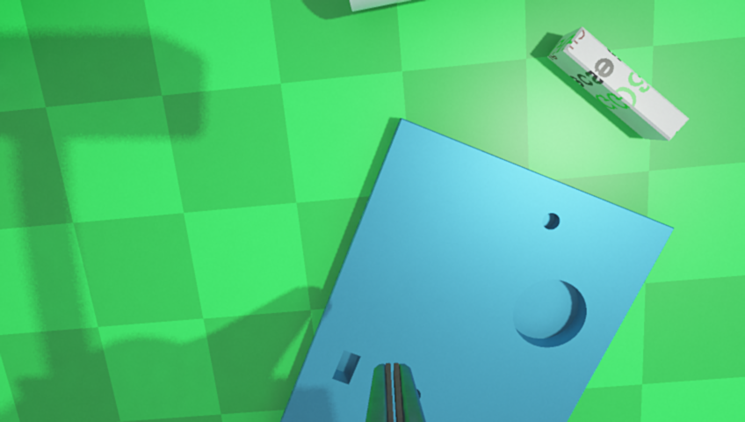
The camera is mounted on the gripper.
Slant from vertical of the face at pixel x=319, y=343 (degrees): 90°
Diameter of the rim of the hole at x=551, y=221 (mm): 7 mm
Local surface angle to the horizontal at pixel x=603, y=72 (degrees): 1°
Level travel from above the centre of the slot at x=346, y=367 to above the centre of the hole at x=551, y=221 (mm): 102 mm
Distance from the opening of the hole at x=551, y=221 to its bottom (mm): 6 mm
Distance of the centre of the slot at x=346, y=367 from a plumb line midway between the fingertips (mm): 37 mm
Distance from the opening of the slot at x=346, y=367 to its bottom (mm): 8 mm
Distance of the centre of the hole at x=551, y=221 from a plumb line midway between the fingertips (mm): 69 mm
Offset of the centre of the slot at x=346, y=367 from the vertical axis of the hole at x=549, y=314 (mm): 86 mm
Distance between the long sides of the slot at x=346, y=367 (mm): 8 mm
